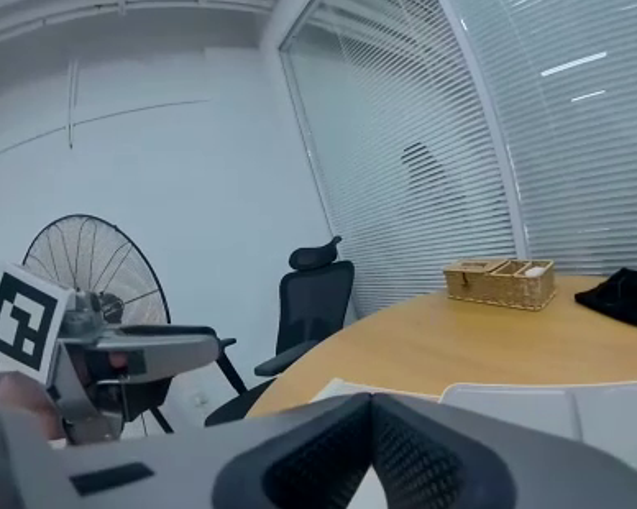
Tell me the distance from the camera to the spot at pixel [380, 132].
Somewhere near 99.1cm.

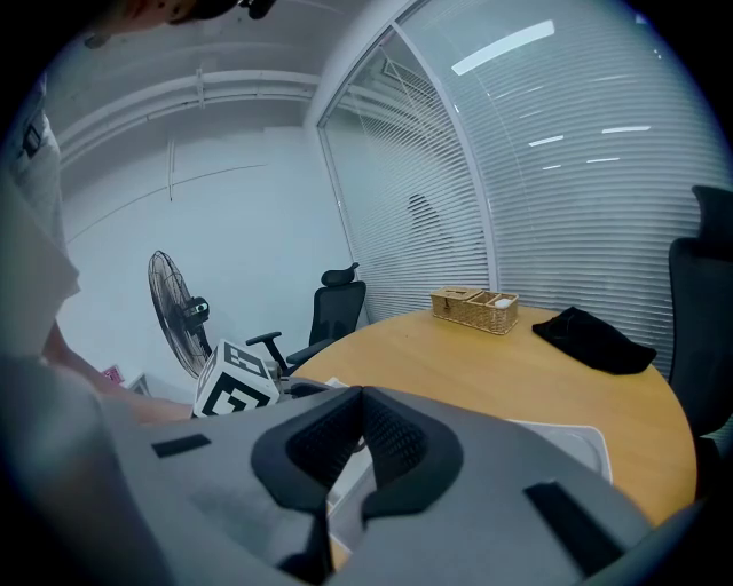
Tell me the distance from the camera to the spot at pixel [494, 199].
Somewhere near 51.5cm.

